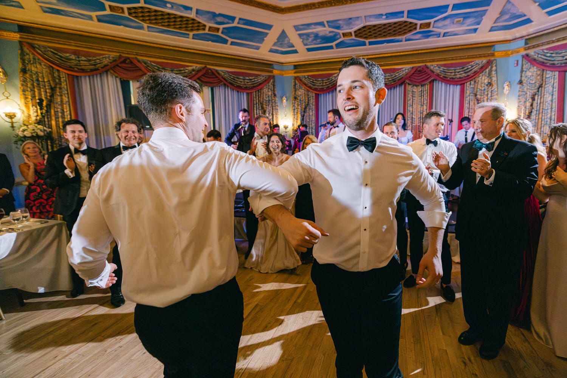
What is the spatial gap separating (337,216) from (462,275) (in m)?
1.53

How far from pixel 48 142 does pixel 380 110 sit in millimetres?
8548

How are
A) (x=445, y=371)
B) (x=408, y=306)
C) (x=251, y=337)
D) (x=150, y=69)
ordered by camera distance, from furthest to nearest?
(x=150, y=69)
(x=408, y=306)
(x=251, y=337)
(x=445, y=371)

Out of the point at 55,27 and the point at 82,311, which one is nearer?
the point at 82,311

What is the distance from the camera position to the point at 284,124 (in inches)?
359

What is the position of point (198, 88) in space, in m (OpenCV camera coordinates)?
(-0.33, -0.40, 1.13)

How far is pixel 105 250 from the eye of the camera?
1129 mm

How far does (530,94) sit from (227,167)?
852 cm

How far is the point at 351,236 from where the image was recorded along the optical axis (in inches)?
49.4

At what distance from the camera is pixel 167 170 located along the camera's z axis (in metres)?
0.99

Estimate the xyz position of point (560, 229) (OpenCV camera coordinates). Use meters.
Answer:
(1.96, 0.29, 2.04)

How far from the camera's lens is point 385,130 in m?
4.06

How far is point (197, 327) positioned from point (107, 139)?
22.4 feet

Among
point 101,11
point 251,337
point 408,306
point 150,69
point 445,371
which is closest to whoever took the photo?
point 445,371

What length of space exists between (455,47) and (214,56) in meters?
6.32

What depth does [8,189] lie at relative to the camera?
3648 mm

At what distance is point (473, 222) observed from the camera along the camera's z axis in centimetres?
204

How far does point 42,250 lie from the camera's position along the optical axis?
2855mm

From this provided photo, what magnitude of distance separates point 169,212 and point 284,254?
2718 millimetres

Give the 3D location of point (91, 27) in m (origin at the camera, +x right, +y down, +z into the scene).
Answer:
(-3.94, -3.32, 5.88)

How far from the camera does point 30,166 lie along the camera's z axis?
4.78 m

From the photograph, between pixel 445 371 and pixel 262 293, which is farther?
pixel 262 293

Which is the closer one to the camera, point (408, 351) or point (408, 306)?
point (408, 351)
